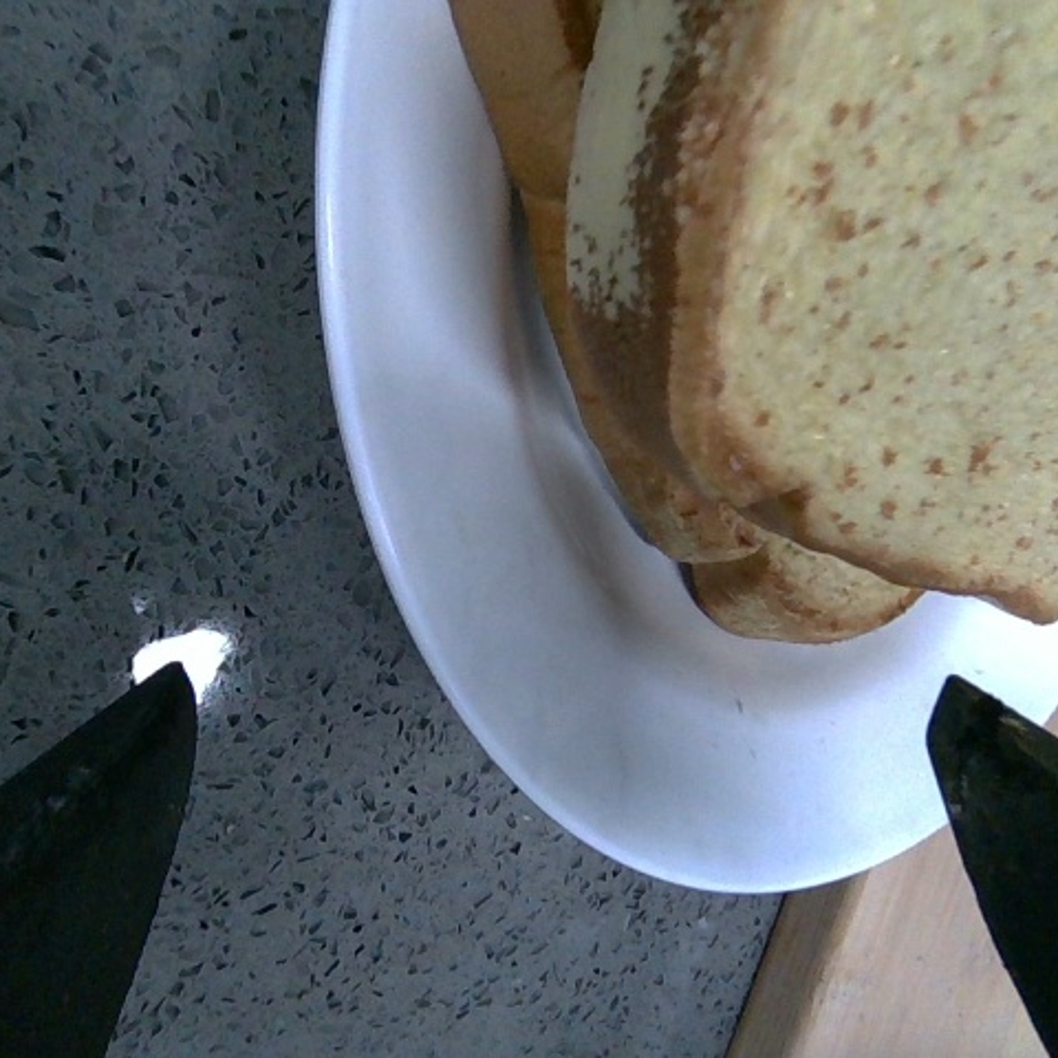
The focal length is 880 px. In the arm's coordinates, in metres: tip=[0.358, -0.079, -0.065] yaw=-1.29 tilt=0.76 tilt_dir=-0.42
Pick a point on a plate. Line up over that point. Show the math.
Plate: at (721, 761)
Spot straight below the gripper: (520, 718)
Error right in the picture ~ 0.046 m
Error up in the picture ~ -0.011 m
Picture right, in the arm's axes = (cos(yaw), sin(yaw)) = (cos(-1.29), sin(-1.29)) = (0.277, -0.961)
Picture up, in the arm's axes = (-sin(yaw), cos(yaw)) = (0.961, 0.277)
Move = error right * picture right + error up * picture up = 0.046 * (0.277, -0.961) + (-0.011) * (0.961, 0.277) = (0.002, -0.047) m
New position = tip + move = (0.358, -0.079) + (0.002, -0.047) = (0.360, -0.126) m
Distance to move = sqrt(0.002**2 + (-0.047)**2) = 0.047 m
Lined up already (within 0.02 m)? 0.047 >= 0.02, so no
